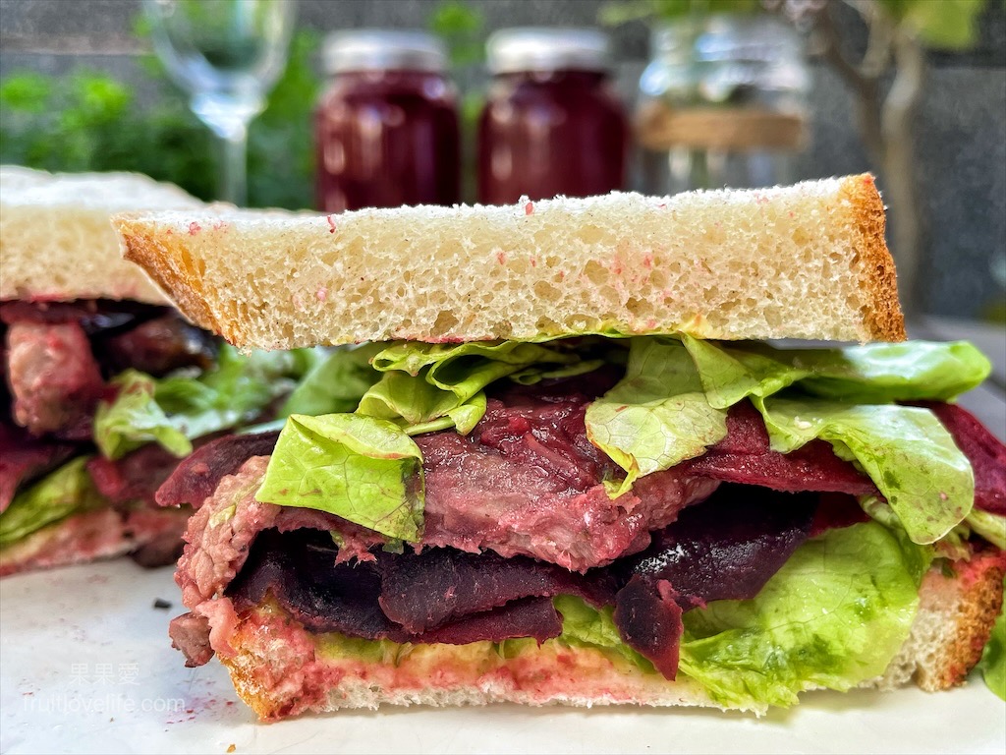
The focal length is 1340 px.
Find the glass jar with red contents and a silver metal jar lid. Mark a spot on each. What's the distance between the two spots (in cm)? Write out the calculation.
Glass jar with red contents: pixel (385, 122), depth ≈ 76.6 cm
Silver metal jar lid: pixel (547, 49), depth ≈ 74.5 cm
Offset across the image ≈ 9.8 cm
Depth offset = 76.6 − 74.5 = 2.1 cm
Straight-line distance = √(offset across the image² + depth offset²) = √(9.8² + 2.1²) = 10.0 cm
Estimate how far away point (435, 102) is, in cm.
77.7
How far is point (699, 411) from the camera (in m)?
0.328
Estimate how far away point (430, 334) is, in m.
0.333
